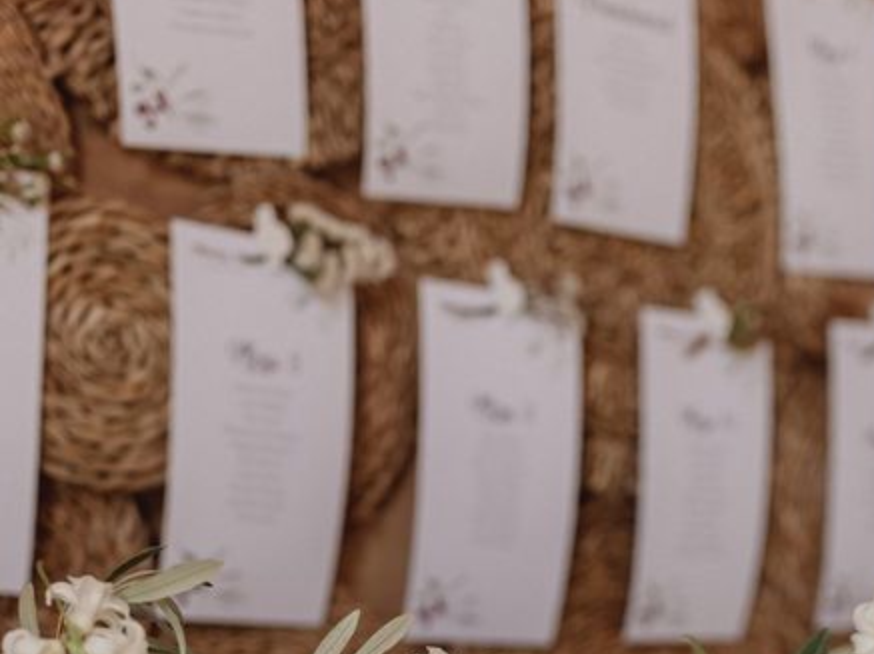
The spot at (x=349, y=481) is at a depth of 1.076 metres.
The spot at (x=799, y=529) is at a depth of 1.244 metres.
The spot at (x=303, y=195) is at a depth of 1.060 metres.
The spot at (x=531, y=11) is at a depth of 1.130 metres.
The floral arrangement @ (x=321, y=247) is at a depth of 1.050 metres.
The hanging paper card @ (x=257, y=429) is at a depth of 1.038 metres.
